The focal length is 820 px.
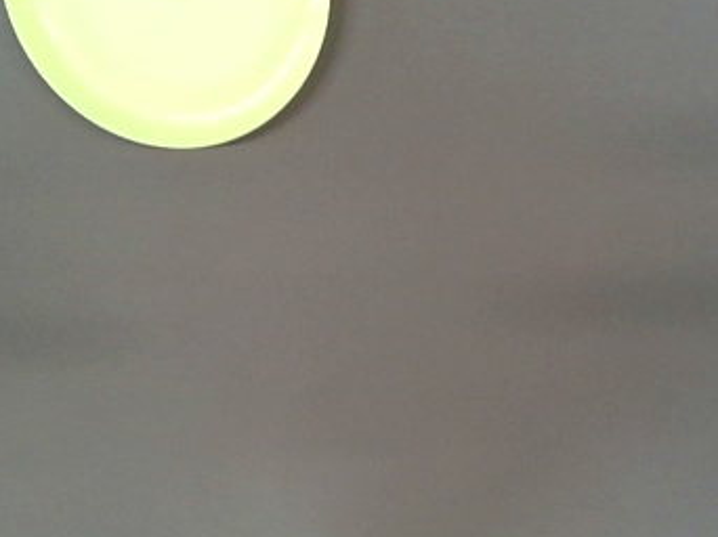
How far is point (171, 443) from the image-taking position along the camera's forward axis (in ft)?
1.969

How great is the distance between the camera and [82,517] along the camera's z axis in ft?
2.055

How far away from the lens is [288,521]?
2.040 feet

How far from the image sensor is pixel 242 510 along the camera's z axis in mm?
620

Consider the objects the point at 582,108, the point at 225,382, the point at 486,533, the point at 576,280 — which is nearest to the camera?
the point at 582,108

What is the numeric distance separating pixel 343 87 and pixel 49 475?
0.366 m

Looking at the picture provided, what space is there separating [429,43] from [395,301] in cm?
16.9

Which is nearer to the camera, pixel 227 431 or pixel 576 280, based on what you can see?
pixel 576 280

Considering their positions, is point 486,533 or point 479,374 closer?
point 479,374

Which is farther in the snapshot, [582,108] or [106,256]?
[106,256]

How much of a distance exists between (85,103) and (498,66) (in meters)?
0.251

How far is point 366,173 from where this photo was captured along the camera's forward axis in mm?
523

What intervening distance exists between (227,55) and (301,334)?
0.622 feet

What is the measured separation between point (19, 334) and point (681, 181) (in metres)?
0.458

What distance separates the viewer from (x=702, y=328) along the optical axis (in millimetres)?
553

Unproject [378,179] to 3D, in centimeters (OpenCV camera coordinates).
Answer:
(1.3, -5.6, 52.4)

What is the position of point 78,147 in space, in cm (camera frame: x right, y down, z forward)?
(-17.6, -7.5, 52.4)

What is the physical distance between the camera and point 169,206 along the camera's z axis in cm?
53.5

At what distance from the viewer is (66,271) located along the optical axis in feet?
1.818

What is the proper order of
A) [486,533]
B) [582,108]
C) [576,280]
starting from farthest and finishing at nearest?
[486,533] > [576,280] > [582,108]

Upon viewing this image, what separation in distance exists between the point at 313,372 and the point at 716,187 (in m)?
0.297

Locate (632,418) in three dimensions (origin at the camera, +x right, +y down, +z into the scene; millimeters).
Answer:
(200, 110, 580)

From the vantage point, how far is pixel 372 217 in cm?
53.3
